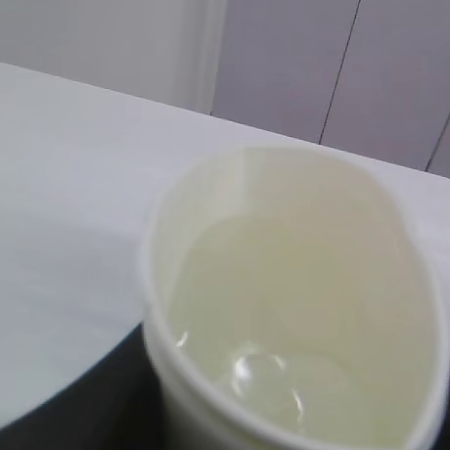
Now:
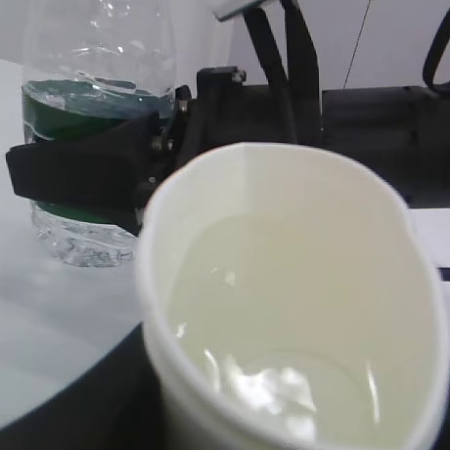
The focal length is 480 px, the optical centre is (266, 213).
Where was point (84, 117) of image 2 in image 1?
moved
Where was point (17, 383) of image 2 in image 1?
out of view
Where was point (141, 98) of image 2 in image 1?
moved
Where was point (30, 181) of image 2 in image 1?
moved
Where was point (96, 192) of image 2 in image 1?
moved
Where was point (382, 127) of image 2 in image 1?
moved
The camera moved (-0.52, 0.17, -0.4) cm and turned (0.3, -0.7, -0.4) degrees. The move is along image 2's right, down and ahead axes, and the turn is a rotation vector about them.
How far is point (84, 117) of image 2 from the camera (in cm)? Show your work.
In image 1: it moved, so can't triangulate
Depth by eye ≈ 19.5 cm
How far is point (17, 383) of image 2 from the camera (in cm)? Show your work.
In image 1: out of view, so can't triangulate
Depth by eye ≈ 21.0 cm
